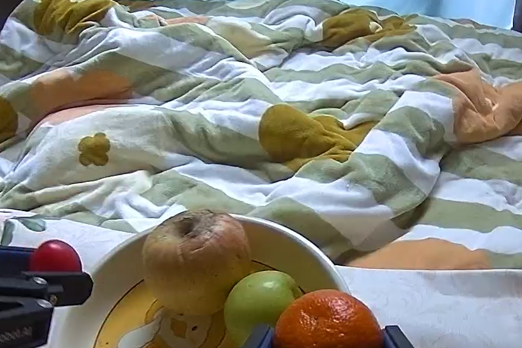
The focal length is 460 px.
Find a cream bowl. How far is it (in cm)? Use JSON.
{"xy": [74, 329], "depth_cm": 26.3}
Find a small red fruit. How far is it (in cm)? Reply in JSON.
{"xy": [56, 257], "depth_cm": 21.2}
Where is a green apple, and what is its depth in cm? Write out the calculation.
Pixel: (257, 308)
Endpoints: (224, 324), (292, 279)
Span in pixels = √((292 − 224)² + (324 − 279)²) = 82 px
True span ≈ 4.7 cm
Depth = focal length × true span ÷ span in pixels = 460 × 4.7 ÷ 82 = 26.4 cm
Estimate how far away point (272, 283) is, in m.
0.25
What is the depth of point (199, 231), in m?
0.27
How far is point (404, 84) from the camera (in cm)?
79.0
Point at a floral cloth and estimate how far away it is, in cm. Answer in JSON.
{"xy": [501, 316], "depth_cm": 29.5}
